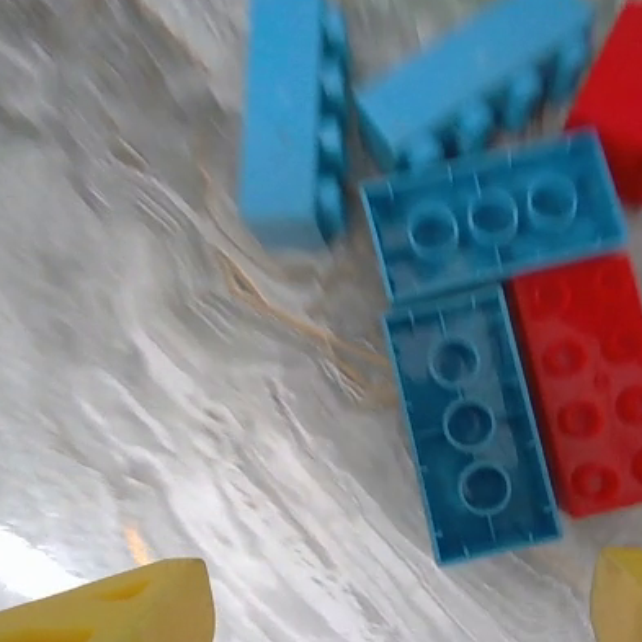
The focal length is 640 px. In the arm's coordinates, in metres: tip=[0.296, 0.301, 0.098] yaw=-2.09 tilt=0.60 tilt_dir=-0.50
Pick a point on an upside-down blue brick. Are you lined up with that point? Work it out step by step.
Upside-down blue brick: pixel (469, 423)
Where the gripper would land if it went straight down: (405, 517)
Gap right in the picture ≈ 0.017 m
Gap up in the picture ≈ 0.025 m
Picture right, in the arm's axes = (cos(yaw), sin(yaw)) = (cos(-2.09), sin(-2.09)) = (-0.496, -0.868)
Picture up, in the arm's axes = (-sin(yaw), cos(yaw)) = (0.868, -0.496)
Move = gap right × picture right + gap up × picture up = 0.017 × (-0.496, -0.868) + 0.025 × (0.868, -0.496) = (0.013, -0.027) m
Target = tip + move = (0.296, 0.301) + (0.013, -0.027) = (0.309, 0.274) m
Length of the move = √(0.013² + (-0.027)²) = 0.030 m
Lined up (within 0.02 m)? 0.030 ≥ 0.02, so no
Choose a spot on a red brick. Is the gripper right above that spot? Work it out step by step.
Red brick: pixel (597, 381)
Where the gripper would land if it went straight down: (405, 517)
Gap right in the picture ≈ 0.050 m
Gap up in the picture ≈ 0.035 m
Picture right, in the arm's axes = (cos(yaw), sin(yaw)) = (cos(-2.09), sin(-2.09)) = (-0.496, -0.868)
Picture up, in the arm's axes = (-sin(yaw), cos(yaw)) = (0.868, -0.496)
Move = gap right × picture right + gap up × picture up = 0.050 × (-0.496, -0.868) + 0.035 × (0.868, -0.496) = (0.006, -0.061) m
Target = tip + move = (0.296, 0.301) + (0.006, -0.061) = (0.302, 0.240) m
Length of the move = √(0.006² + (-0.061)²) = 0.061 m
Lined up (within 0.02 m)? 0.061 ≥ 0.02, so no
